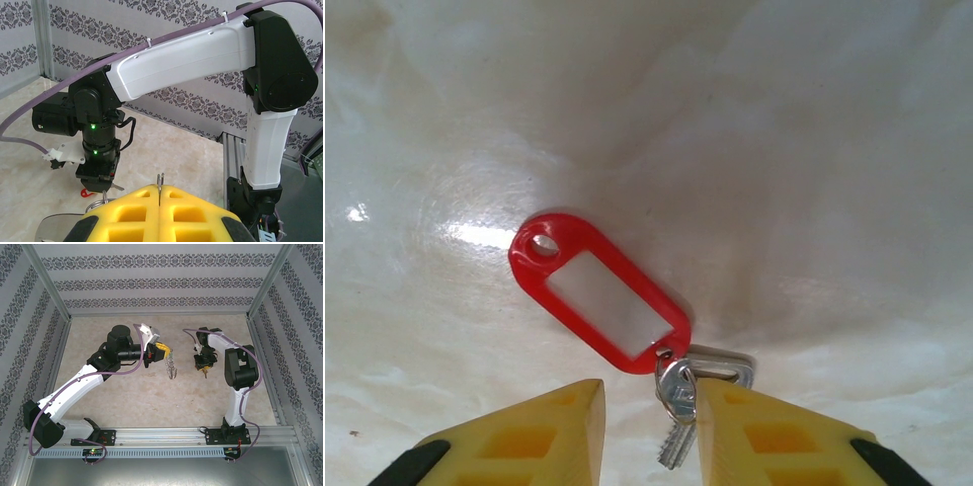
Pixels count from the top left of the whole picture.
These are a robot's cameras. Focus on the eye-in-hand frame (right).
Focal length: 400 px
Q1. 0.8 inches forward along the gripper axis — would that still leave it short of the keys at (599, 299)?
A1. No.

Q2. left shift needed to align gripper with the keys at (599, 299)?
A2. Yes.

